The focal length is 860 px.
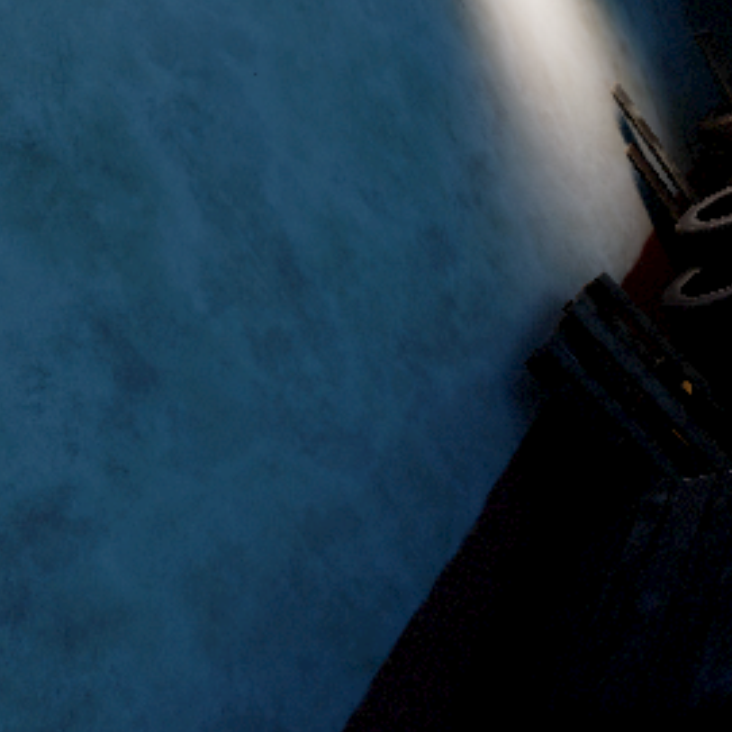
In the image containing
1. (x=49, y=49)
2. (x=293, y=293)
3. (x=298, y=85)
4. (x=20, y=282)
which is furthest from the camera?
(x=298, y=85)

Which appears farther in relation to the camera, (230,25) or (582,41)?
(582,41)

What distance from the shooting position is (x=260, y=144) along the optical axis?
288 centimetres

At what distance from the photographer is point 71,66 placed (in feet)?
8.02

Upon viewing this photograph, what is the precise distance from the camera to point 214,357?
2531mm

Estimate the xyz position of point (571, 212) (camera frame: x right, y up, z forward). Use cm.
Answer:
(110, 81, 445)

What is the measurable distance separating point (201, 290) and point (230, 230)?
0.24m

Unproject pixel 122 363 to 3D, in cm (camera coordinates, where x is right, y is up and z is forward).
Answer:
(-58, 0, 232)

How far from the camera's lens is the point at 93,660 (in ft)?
6.79

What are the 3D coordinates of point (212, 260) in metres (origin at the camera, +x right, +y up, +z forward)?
(-0.41, 0.30, 2.61)

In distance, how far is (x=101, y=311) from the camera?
91.2 inches

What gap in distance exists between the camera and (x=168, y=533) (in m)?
2.29

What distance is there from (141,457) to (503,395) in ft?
5.56

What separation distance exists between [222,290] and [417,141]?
1311 mm

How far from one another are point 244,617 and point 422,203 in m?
1.79

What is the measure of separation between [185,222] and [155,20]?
2.03 feet

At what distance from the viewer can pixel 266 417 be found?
103 inches

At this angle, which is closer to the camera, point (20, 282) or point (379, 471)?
point (20, 282)

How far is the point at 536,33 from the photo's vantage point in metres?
4.65

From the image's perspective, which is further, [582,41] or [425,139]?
[582,41]

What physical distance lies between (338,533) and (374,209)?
1.21 meters

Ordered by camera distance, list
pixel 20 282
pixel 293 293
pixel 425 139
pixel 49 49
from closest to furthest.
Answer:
1. pixel 20 282
2. pixel 49 49
3. pixel 293 293
4. pixel 425 139

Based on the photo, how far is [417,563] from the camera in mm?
2918
